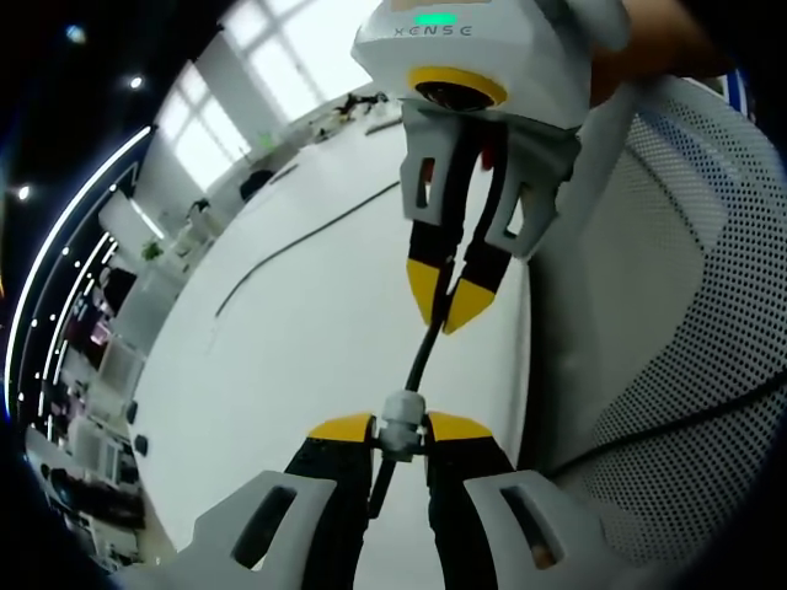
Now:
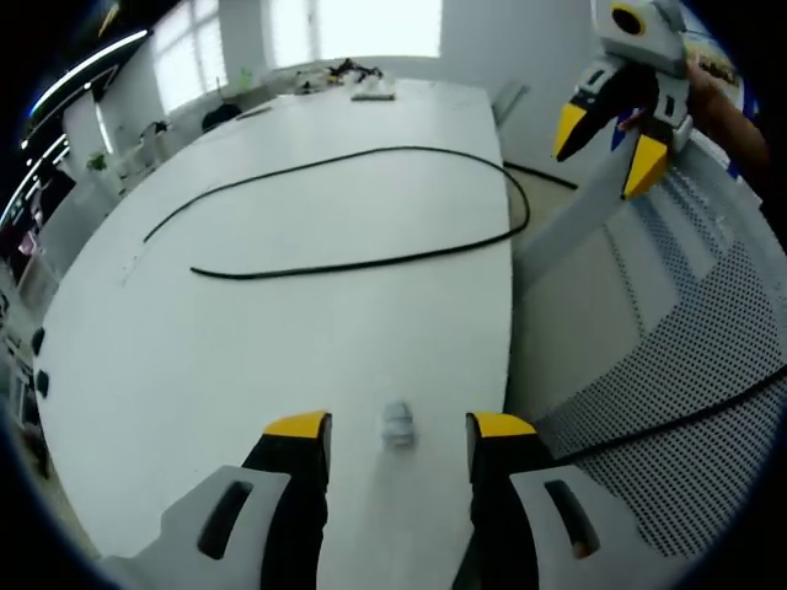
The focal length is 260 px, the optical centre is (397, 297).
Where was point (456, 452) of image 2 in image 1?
hidden
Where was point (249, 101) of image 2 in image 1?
[278, 160]
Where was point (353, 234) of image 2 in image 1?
[384, 272]
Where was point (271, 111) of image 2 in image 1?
[299, 166]
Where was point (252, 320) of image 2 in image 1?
[314, 364]
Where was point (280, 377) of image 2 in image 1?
[339, 405]
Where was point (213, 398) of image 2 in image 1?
[290, 429]
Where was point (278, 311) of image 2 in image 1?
[333, 353]
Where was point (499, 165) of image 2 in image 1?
hidden
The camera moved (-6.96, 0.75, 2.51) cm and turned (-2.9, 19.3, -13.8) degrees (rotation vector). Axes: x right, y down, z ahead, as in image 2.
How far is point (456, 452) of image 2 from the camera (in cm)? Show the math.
Match in image 1: hidden, so can't triangulate
Estimated depth ~ 16.7 cm
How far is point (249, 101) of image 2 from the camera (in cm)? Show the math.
Match in image 1: (278, 160)
Lens distortion: too large to triangulate
Estimated depth ~ 159.2 cm
